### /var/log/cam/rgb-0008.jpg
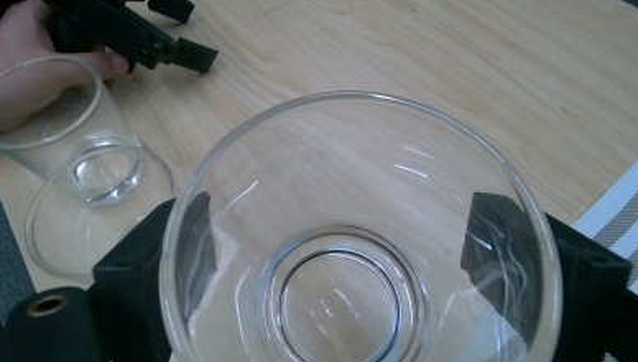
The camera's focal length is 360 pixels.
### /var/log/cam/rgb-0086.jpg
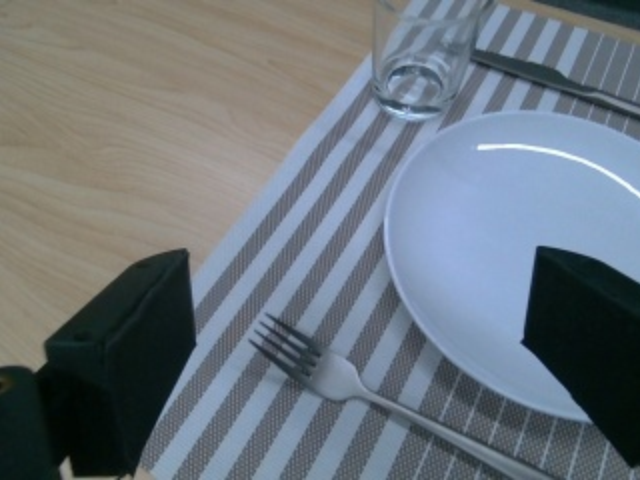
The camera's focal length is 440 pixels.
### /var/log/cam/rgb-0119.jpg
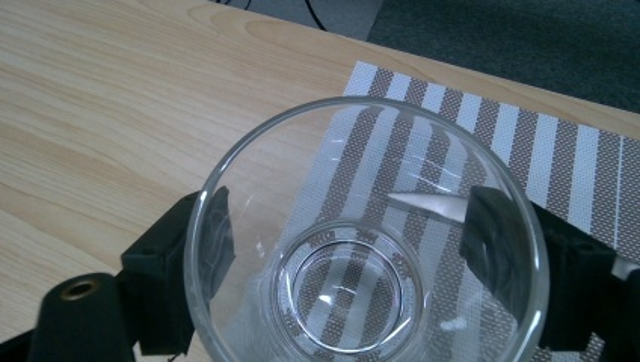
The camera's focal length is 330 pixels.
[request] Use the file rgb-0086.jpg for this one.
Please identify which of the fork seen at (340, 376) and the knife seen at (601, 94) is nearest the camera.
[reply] The fork.
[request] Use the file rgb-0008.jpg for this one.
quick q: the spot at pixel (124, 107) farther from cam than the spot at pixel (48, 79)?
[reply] Yes.
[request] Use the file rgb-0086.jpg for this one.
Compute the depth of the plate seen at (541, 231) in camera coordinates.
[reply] About 273 mm.
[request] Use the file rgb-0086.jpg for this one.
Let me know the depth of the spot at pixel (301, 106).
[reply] About 334 mm.
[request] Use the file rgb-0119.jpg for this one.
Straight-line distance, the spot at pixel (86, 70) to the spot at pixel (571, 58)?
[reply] About 1289 mm.
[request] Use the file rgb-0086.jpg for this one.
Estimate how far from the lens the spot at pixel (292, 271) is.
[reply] About 267 mm.
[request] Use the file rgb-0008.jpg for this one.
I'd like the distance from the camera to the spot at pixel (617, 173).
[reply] About 284 mm.
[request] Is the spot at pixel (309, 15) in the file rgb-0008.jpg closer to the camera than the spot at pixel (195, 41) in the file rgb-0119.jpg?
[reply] No.
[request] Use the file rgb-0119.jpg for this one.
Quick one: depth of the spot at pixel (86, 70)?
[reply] About 226 mm.
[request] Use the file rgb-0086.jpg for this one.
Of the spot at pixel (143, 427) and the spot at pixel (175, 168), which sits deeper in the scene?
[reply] The spot at pixel (175, 168).
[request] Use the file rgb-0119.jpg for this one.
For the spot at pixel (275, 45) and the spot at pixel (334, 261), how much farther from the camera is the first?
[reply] About 66 mm.
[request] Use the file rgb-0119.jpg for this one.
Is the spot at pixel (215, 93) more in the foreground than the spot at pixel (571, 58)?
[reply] Yes.
